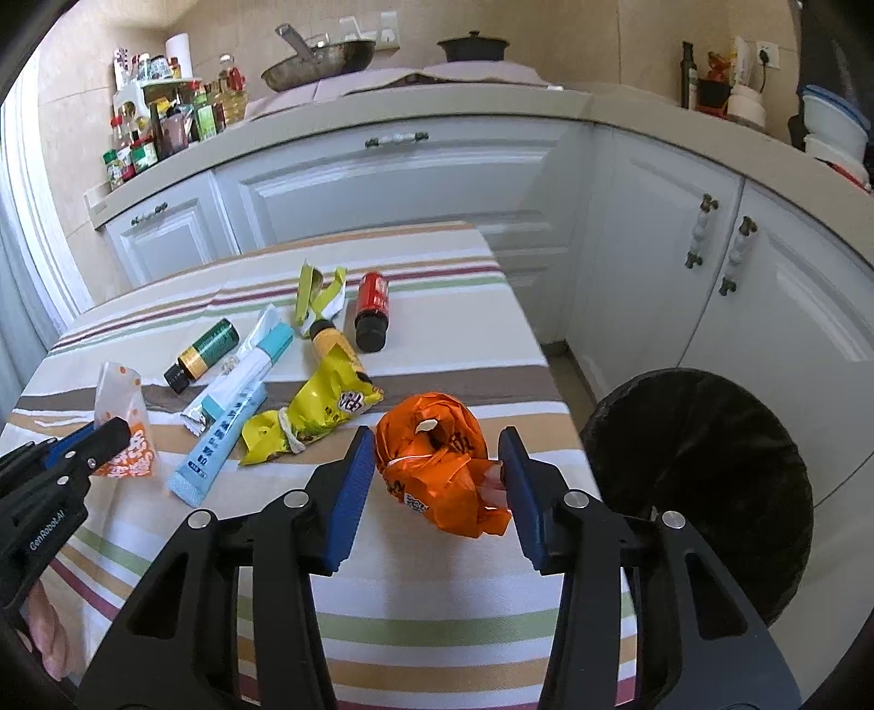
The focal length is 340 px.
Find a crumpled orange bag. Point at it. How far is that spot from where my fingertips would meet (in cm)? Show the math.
Where the fingertips would meet: pixel (441, 445), depth: about 12.9 cm
Crumpled orange bag: pixel (437, 465), depth: about 10.1 cm
Forward = object depth - fingertip depth = 10.1 - 12.9 = -2.8 cm
Right of the fingertips: about -0.2 cm
Down from the fingertips: about -0.2 cm
Total distance = sqrt(forward^2 + right^2 + down^2) = sqrt((-2.8)^2 + (-0.2)^2 + (-0.2)^2) = 2.8 cm
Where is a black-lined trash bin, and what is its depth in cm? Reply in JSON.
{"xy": [699, 465], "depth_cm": 28.2}
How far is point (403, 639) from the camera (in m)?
0.094
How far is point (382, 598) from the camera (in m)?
0.108
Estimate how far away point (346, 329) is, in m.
0.239
